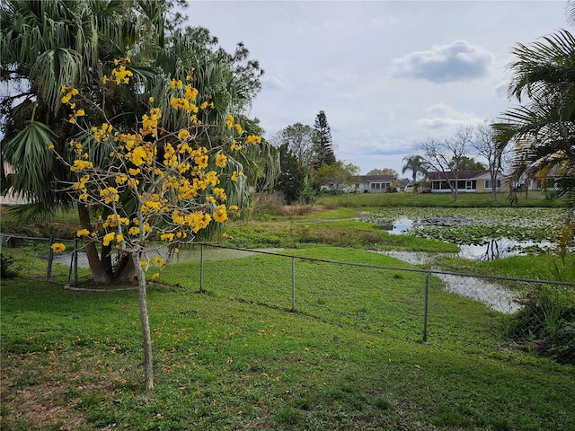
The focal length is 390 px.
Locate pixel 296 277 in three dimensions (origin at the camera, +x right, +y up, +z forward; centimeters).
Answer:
(24, -161, 998)

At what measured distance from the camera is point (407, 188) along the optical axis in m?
69.8

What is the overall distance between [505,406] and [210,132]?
6.32 metres

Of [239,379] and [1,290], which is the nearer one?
[239,379]

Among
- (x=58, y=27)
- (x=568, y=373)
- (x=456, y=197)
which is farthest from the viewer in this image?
(x=456, y=197)

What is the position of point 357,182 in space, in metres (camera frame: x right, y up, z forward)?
(11.11, 5.23, 61.94)

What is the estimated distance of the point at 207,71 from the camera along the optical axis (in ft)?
23.8

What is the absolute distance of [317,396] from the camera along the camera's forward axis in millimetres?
3492

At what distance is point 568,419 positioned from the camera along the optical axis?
321 cm

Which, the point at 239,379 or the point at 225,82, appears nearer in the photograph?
the point at 239,379

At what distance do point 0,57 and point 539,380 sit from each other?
872cm

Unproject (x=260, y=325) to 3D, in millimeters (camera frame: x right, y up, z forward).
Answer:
(-394, -1635, 5766)

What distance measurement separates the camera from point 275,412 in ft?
10.6

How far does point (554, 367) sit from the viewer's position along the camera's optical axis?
4.53m

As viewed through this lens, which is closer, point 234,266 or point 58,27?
point 58,27

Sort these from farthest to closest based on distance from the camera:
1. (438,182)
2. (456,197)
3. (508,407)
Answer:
(438,182) → (456,197) → (508,407)

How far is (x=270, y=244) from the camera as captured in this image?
16.3 metres

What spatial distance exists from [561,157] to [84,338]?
633cm

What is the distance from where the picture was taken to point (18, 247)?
46.2 feet

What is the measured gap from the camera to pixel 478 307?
765cm

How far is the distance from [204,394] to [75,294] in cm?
502

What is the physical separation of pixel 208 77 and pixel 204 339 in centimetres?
478

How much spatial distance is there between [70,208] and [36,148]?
213 centimetres
